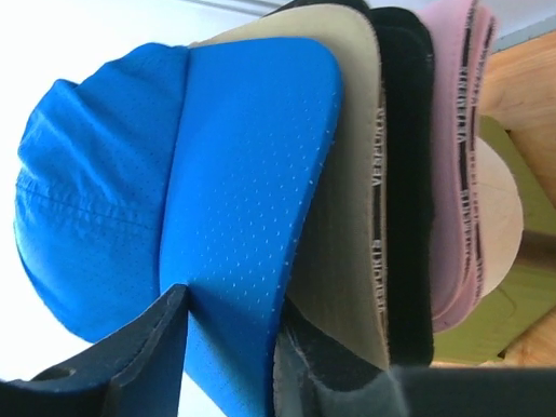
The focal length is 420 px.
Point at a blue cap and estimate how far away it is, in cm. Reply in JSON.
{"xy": [170, 172], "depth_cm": 17.2}
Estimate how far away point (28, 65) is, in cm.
80.3
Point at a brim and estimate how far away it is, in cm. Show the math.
Position in the image: (258, 116)
Opposite edges: (213, 399), (271, 39)
Span in pixels = sqrt((271 - 213)^2 + (399 - 39)^2) = 365 px
Actual span: about 12.5 cm
Depth = focal length * actual span / span in pixels = 420 * 12.5 / 365 = 14.4 cm
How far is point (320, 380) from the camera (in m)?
0.068
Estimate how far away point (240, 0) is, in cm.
77.0
